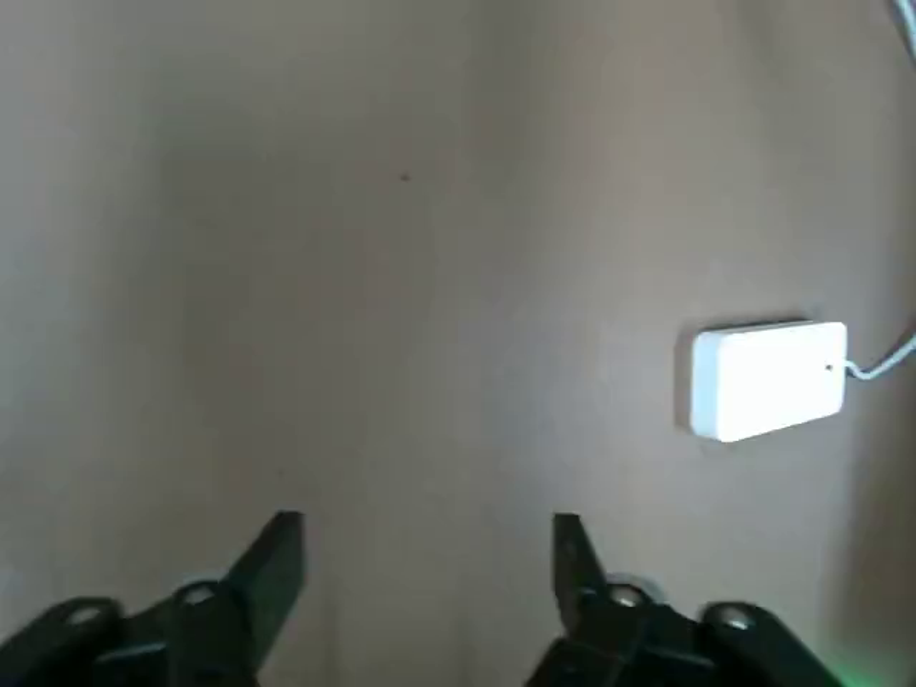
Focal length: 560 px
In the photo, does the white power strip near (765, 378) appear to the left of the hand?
No

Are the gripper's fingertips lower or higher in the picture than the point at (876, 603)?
Higher.

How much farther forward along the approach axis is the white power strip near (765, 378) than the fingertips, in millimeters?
About 306 millimeters.

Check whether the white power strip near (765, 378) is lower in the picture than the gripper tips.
No.

